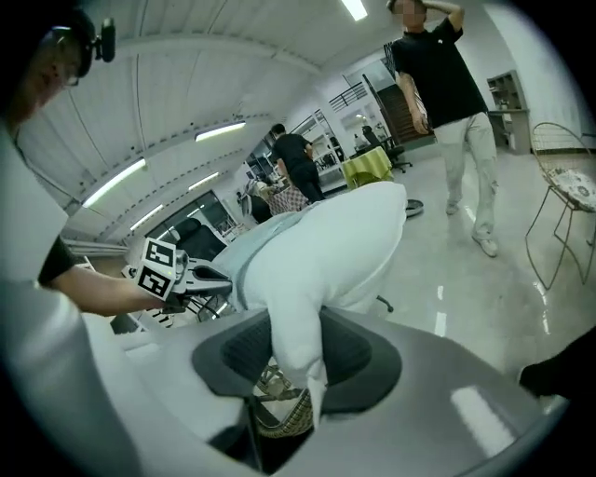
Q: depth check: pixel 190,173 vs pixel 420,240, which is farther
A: pixel 190,173
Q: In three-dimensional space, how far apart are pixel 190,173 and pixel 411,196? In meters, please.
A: 5.54 m
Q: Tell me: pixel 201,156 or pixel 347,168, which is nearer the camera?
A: pixel 347,168
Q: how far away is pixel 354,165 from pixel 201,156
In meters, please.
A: 4.12 m
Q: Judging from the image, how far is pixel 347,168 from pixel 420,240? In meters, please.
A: 1.29 m
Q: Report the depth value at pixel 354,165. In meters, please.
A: 1.63 m
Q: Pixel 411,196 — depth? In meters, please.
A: 1.51 m
